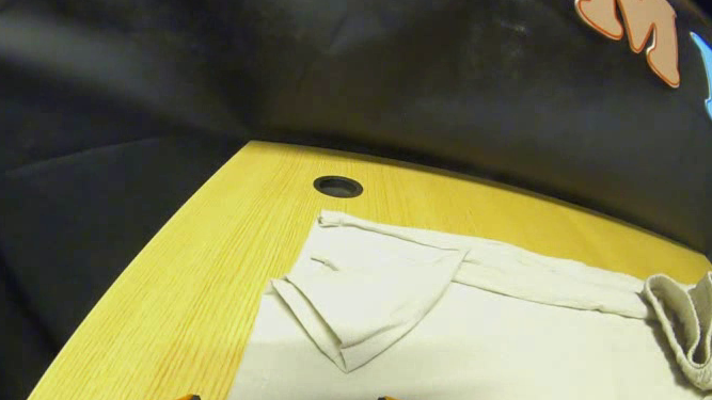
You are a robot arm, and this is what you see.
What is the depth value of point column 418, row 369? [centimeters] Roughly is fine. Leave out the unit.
15

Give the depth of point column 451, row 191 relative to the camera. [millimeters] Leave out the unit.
428

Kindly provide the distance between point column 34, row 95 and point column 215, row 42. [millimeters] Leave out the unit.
236

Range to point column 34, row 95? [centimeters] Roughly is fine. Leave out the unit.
26

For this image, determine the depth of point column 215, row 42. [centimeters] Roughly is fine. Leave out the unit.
35

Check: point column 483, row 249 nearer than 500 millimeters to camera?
yes

